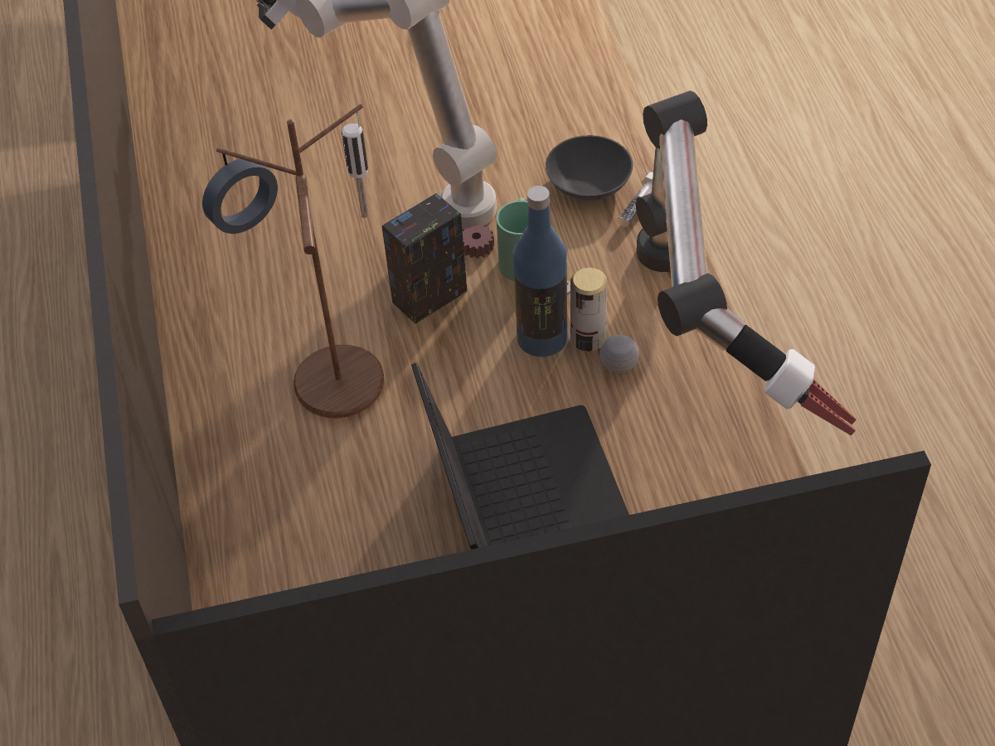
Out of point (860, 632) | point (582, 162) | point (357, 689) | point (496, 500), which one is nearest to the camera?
point (357, 689)

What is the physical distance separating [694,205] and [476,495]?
1.625 ft

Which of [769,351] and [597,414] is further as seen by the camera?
[597,414]

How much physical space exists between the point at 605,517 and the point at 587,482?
0.06 metres

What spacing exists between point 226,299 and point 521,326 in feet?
1.56

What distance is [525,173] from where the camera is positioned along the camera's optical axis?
2.58 metres

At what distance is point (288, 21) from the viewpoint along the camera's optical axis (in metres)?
2.86

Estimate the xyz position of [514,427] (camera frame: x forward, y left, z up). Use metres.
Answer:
(2.240, -0.024, -0.077)

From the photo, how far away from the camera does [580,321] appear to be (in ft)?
7.50

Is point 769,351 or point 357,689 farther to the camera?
point 769,351

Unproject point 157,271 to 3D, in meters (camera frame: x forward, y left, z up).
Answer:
(2.478, 0.536, 0.160)

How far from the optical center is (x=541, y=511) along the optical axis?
7.040ft

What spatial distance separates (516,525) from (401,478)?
185 millimetres

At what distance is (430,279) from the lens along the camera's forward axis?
2.34 metres

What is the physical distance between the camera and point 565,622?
1830 mm

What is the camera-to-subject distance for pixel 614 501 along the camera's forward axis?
2.15 meters

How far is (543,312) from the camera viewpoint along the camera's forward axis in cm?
226.0
